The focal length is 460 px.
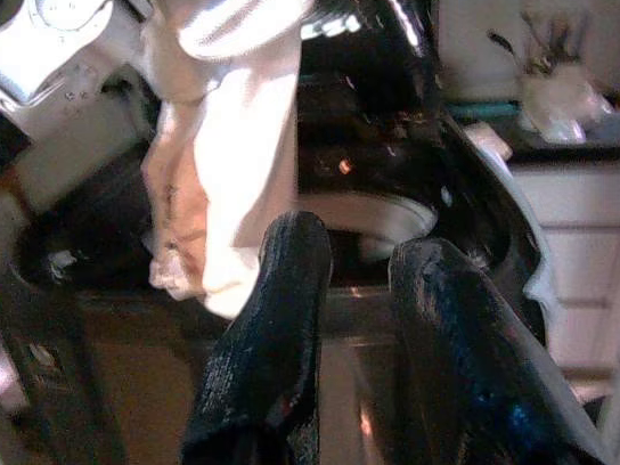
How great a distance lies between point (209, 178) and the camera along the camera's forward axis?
0.367 meters

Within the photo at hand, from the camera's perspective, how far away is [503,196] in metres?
0.515

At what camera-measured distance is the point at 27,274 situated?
1.829ft

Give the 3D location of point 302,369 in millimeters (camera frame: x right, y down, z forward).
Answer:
(-1, 18, 61)

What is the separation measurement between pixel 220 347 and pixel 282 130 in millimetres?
294

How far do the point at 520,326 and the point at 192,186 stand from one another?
13.60 inches

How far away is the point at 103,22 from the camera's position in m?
0.256

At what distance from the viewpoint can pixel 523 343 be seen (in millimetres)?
63

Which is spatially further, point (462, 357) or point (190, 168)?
point (190, 168)

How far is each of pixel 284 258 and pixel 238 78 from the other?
0.285 m

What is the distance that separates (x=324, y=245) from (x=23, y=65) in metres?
0.251

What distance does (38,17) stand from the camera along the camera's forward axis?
259 millimetres

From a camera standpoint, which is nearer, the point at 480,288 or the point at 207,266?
the point at 480,288

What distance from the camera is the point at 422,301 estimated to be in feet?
0.261

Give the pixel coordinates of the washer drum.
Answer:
(364, 218)

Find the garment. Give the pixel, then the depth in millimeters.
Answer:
[227,127], 356 millimeters

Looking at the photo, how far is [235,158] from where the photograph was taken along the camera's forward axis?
356 millimetres

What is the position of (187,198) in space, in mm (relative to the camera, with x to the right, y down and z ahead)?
(-101, -28, 387)

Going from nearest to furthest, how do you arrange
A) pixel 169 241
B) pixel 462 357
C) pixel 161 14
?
pixel 462 357
pixel 161 14
pixel 169 241
